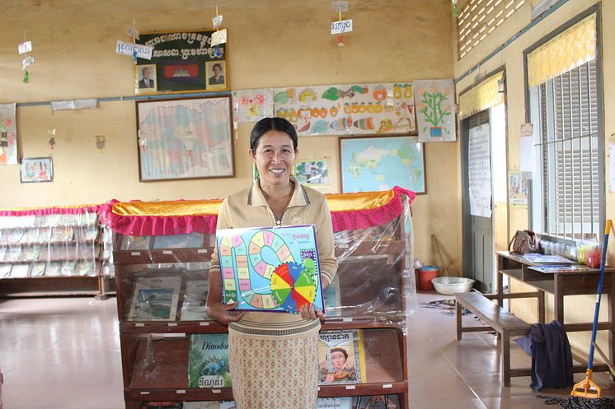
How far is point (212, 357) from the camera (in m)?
2.953
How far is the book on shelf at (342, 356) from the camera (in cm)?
290.6
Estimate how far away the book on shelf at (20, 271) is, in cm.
683.2
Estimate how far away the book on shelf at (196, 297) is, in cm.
300.2
